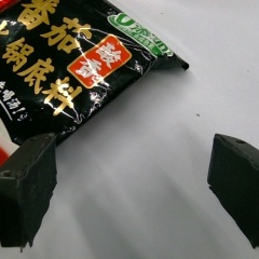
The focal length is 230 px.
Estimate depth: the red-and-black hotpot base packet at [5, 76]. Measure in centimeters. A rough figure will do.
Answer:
Roughly 12 cm.
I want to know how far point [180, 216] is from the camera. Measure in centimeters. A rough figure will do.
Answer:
Roughly 12 cm.
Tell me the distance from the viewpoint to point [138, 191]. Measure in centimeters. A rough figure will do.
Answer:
That's 12 cm.
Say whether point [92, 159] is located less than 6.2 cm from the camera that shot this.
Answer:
no
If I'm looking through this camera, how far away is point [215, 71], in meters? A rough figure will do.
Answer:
0.17 m.
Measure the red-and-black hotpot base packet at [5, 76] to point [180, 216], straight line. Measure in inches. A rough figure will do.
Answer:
approx 5 in
